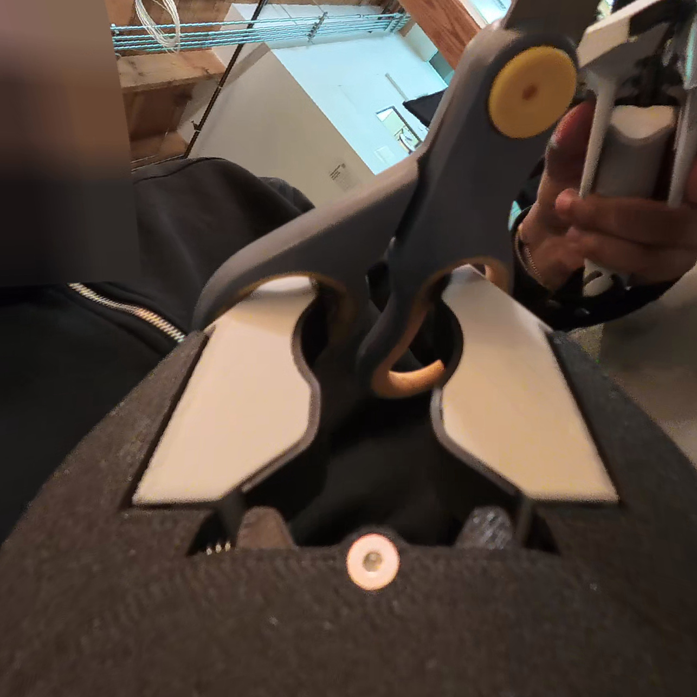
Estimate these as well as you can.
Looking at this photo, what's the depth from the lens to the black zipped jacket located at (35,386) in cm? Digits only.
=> 22.2
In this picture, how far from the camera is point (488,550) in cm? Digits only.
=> 5.7
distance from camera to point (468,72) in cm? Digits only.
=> 7.2
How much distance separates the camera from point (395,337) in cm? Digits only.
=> 11.8
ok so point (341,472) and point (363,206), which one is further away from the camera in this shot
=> point (341,472)
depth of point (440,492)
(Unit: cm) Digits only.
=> 8.1
